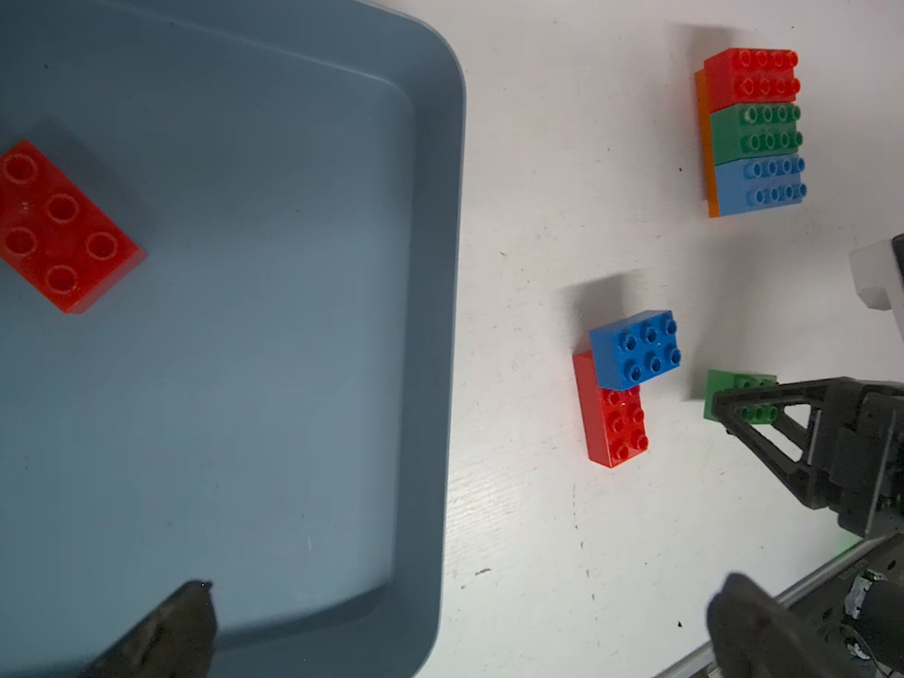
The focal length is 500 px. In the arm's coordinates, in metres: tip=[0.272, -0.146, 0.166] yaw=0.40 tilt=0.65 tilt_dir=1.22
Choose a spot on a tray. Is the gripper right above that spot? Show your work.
Tray: pixel (433, 185)
Going straight down, the gripper lands at: (312, 429)
Error right in the picture ≈ 0.054 m
Error up in the picture ≈ 0.109 m
Picture right, in the arm's axes = (cos(yaw), sin(yaw)) = (cos(0.40), sin(0.40)) = (0.921, 0.389)
Picture up, in the arm's axes = (-sin(yaw), cos(yaw)) = (-0.389, 0.921)
Move = error right · picture right + error up · picture up = 0.054 · (0.921, 0.389) + 0.109 · (-0.389, 0.921) = (0.007, 0.121) m
Target = tip + move = (0.272, -0.146) + (0.007, 0.121) = (0.279, -0.025) m
Length of the move = √(0.007² + 0.121²) = 0.121 m
Lined up (within 0.02 m)? 0.121 ≥ 0.02, so no
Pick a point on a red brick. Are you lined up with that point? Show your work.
Red brick: pixel (42, 223)
Going straight down, the gripper lands at: (312, 429)
Error right in the picture ≈ -0.094 m
Error up in the picture ≈ 0.081 m
Picture right, in the arm's axes = (cos(yaw), sin(yaw)) = (cos(0.40), sin(0.40)) = (0.921, 0.389)
Picture up, in the arm's axes = (-sin(yaw), cos(yaw)) = (-0.389, 0.921)
Move = error right · picture right + error up · picture up = -0.094 · (0.921, 0.389) + 0.081 · (-0.389, 0.921) = (-0.118, 0.038) m
Target = tip + move = (0.272, -0.146) + (-0.118, 0.038) = (0.154, -0.108) m
Length of the move = √((-0.118)² + 0.038²) = 0.124 m
Lined up (within 0.02 m)? 0.124 ≥ 0.02, so no
